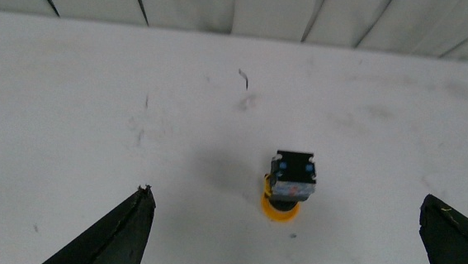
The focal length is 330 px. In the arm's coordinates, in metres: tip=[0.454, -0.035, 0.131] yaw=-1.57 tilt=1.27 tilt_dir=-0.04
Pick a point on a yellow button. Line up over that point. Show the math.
Yellow button: at (291, 182)
Spot straight below the gripper: below the image
Offset right in the image: about 0.041 m
Offset up in the image: about 0.089 m
Image right, in the arm's axes = (cos(yaw), sin(yaw)) = (cos(-1.57), sin(-1.57)) = (0.001, -1.000)
Image up, in the arm's axes = (-sin(yaw), cos(yaw)) = (1.000, 0.001)
Move = offset right * image right + offset up * image up = 0.041 * (0.001, -1.000) + 0.089 * (1.000, 0.001) = (0.089, -0.041) m
New position = tip + move = (0.454, -0.035) + (0.089, -0.041) = (0.543, -0.076) m
Distance to move = sqrt(0.089^2 + (-0.041)^2) = 0.098 m
Lined up to begin with (within 0.02 m)? 0.098 >= 0.02, so no
